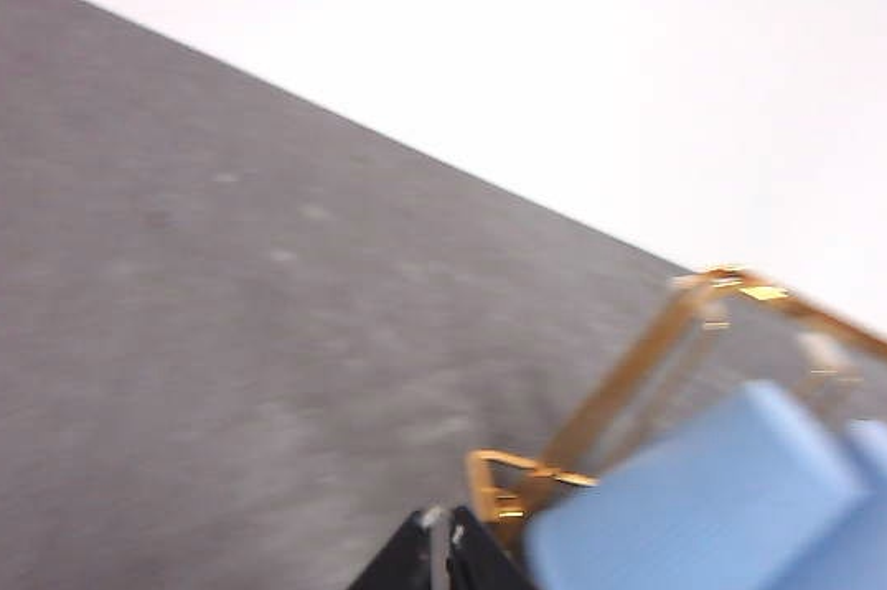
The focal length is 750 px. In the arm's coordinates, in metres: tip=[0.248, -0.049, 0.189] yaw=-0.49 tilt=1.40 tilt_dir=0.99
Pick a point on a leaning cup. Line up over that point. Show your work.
Leaning cup: pixel (683, 529)
Going straight down, the gripper lands: below the image
Offset right in the image ≈ 0.131 m
Offset up in the image ≈ 0.115 m
Image right, in the arm's axes = (cos(yaw), sin(yaw)) = (cos(-0.49), sin(-0.49)) = (0.882, -0.471)
Image up, in the arm's axes = (-sin(yaw), cos(yaw)) = (0.471, 0.882)
Move = offset right × image right + offset up × image up = 0.131 × (0.882, -0.471) + 0.115 × (0.471, 0.882) = (0.170, 0.040) m
Goal = tip + move = (0.248, -0.049) + (0.170, 0.040) = (0.418, -0.009) m
Length of the move = √(0.170² + 0.040²) = 0.175 m
Lined up already (within 0.02 m)? 0.175 ≥ 0.02, so no
